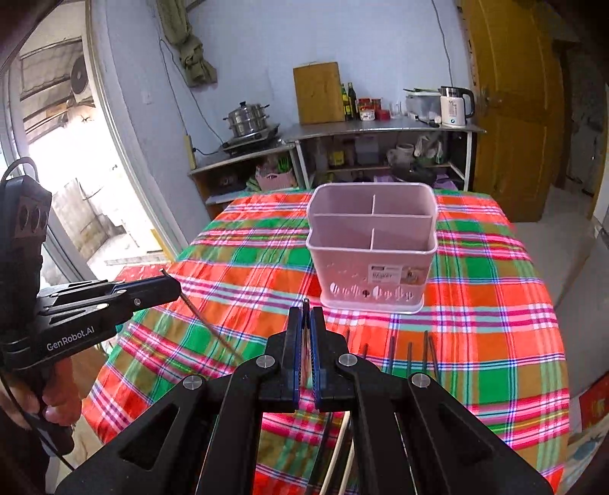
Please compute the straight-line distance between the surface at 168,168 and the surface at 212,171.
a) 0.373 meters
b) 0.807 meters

a

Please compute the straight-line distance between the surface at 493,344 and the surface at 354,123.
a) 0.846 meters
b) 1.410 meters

b

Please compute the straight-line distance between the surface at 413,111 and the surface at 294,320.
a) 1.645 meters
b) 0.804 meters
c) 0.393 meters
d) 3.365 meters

a

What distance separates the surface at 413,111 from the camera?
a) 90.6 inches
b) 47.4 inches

b

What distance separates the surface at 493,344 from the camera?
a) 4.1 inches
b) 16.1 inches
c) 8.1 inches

c

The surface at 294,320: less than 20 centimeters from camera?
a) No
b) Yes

b

